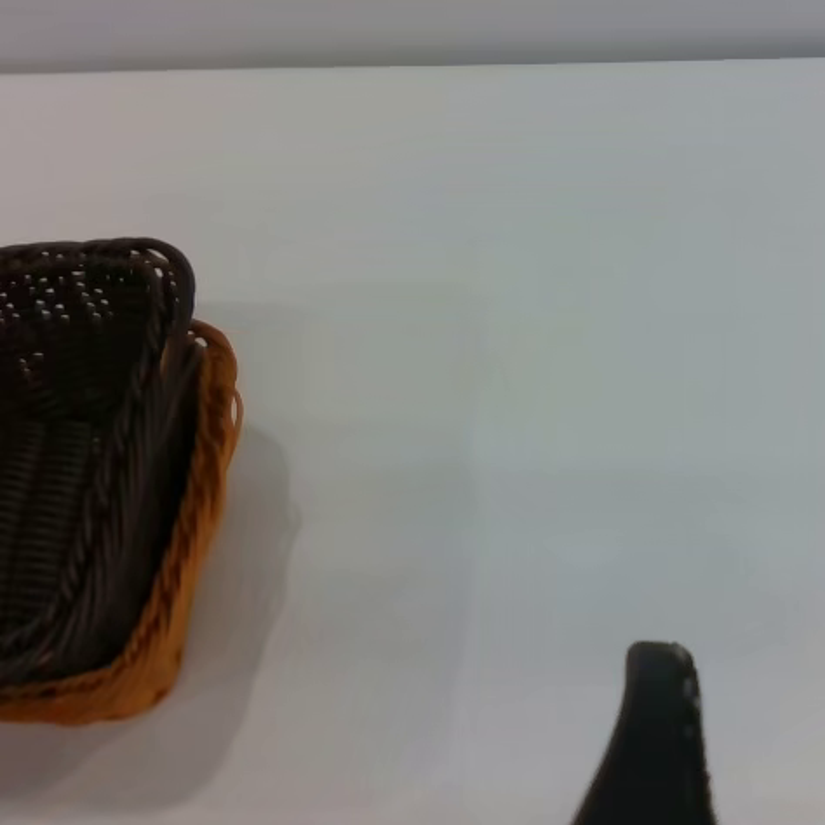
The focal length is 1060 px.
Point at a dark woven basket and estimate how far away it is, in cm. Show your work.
Location: (98, 355)
Endpoints: (99, 242), (99, 665)
Size in pixels = 665 − 242 = 423 px
Actual size ≈ 17.7 cm
Distance = focal length × actual size ÷ size in pixels = 1060 × 17.7 ÷ 423 = 44.4 cm
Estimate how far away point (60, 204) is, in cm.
68.1
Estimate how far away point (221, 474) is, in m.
0.447
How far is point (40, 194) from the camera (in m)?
0.687
